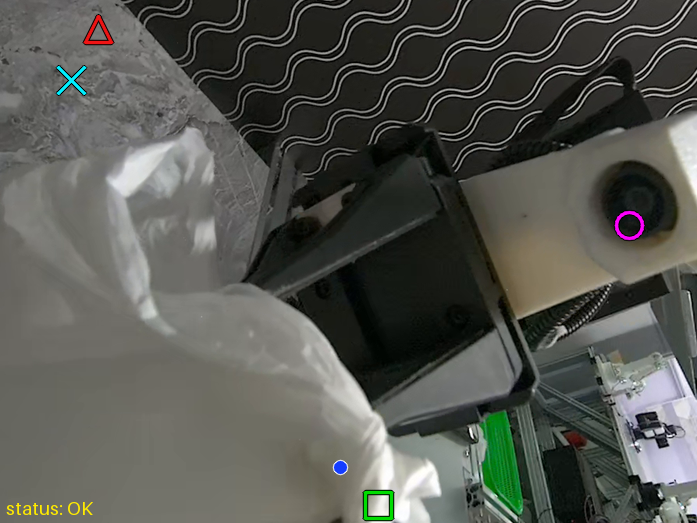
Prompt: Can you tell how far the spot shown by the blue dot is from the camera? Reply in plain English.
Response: 9.5cm.

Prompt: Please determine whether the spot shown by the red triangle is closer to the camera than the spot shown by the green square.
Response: nope

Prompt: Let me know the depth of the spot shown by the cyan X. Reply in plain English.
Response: Somewhere near 43.5cm.

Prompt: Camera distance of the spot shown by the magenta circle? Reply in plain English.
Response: Depth: 13.8cm.

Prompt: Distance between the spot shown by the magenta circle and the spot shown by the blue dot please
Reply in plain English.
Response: Straight line: 9.9cm.

